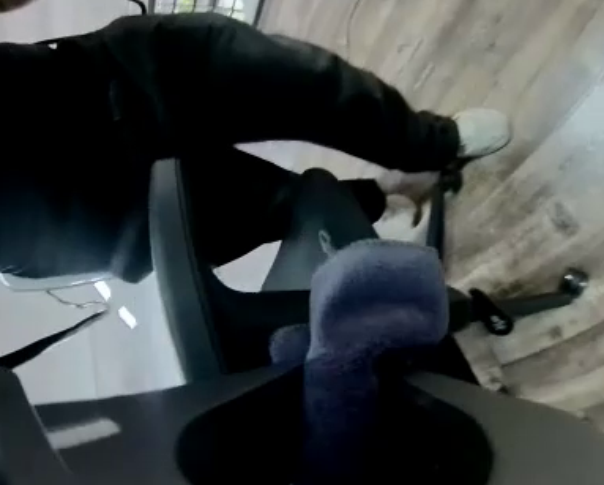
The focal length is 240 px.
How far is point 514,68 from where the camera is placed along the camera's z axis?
34.0 centimetres

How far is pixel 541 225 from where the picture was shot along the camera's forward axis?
1.188 ft

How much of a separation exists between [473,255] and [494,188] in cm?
18.2

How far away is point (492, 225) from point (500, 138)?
0.692ft

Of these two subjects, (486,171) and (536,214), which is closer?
(536,214)

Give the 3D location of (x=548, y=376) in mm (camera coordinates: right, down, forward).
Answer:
(590, 339, 349)

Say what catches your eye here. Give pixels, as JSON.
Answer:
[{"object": "blue cloth", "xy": [376, 291]}]

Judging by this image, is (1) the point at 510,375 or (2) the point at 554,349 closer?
(2) the point at 554,349

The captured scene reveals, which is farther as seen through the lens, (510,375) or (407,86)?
(407,86)

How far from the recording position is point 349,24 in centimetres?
79.5

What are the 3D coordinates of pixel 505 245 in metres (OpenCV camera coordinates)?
(0.482, 0.007, 0.445)

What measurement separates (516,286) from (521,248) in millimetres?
95

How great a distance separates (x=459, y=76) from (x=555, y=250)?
503mm

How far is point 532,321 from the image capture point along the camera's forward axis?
400 millimetres

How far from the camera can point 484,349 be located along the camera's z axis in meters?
0.508

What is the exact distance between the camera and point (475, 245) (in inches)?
20.37

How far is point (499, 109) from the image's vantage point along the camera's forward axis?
403 mm

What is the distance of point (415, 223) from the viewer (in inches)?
27.34
